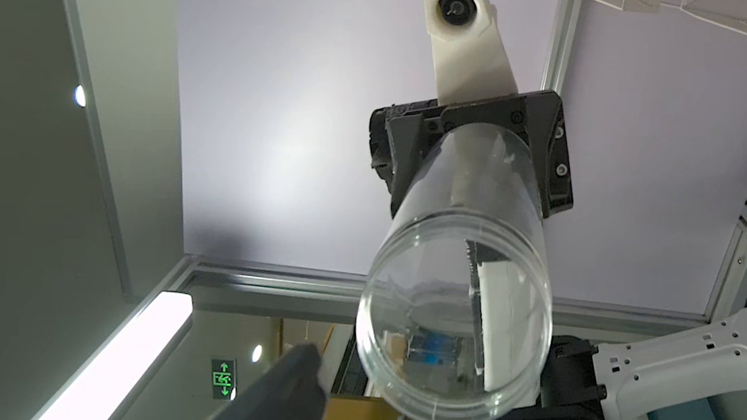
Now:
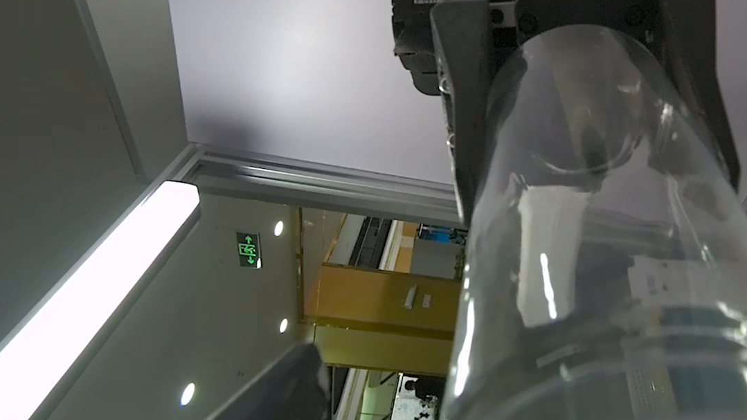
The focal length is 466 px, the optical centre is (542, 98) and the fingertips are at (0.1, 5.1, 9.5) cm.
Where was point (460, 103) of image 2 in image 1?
[397, 180]
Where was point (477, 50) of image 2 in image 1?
[411, 144]
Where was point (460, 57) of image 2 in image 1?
[400, 148]
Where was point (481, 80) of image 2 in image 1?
[412, 164]
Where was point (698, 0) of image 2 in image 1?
[547, 104]
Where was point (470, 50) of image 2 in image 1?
[407, 144]
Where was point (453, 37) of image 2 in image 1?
[398, 136]
